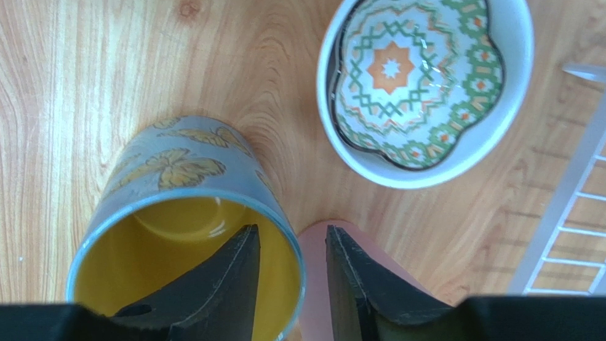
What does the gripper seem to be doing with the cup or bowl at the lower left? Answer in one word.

Grasping

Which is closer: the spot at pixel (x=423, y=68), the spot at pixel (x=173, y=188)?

the spot at pixel (x=173, y=188)

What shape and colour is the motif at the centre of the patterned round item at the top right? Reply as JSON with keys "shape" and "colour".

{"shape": "star", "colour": "orange"}

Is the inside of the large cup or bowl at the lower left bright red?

No, it's yellow.

